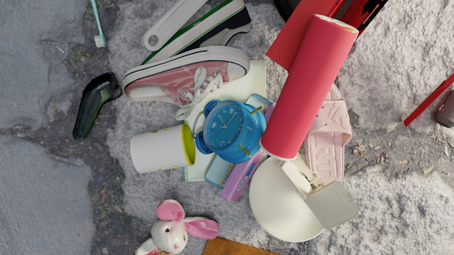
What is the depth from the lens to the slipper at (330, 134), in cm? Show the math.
Opposite edges: (339, 90), (320, 179)
Real size across the view ≈ 18.4 cm
Apparent size = √((339 − 320)² + (179 − 90)²) = 91 px
Focal length ≈ 330 px
Depth = focal length × real size / apparent size = 330 × 18.4 / 91 = 66.7 cm
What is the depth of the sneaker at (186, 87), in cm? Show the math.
Opposite edges: (127, 98), (249, 60)
Real size across the view ≈ 23.4 cm
Apparent size = √((249 − 127)² + (98 − 60)²) = 128 px
Depth = focal length × real size / apparent size = 330 × 23.4 / 128 = 60.3 cm
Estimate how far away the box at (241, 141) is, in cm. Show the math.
Opposite edges: (239, 102), (226, 201)
Real size across the view ≈ 20.2 cm
Apparent size = √((239 − 226)² + (201 − 102)²) = 100 px
Depth = focal length × real size / apparent size = 330 × 20.2 / 100 = 66.7 cm
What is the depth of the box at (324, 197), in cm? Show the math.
Opposite edges: (296, 157), (346, 222)
Real size across the view ≈ 14.5 cm
Apparent size = √((346 − 296)² + (222 − 157)²) = 82 px
Depth = focal length × real size / apparent size = 330 × 14.5 / 82 = 58.4 cm
